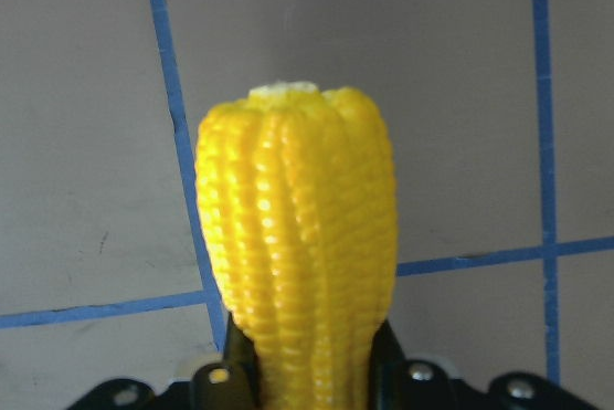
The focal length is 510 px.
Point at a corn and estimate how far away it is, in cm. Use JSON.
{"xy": [296, 182], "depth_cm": 10.7}
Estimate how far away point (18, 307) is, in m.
0.376
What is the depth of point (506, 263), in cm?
36.0
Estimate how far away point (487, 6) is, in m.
0.325
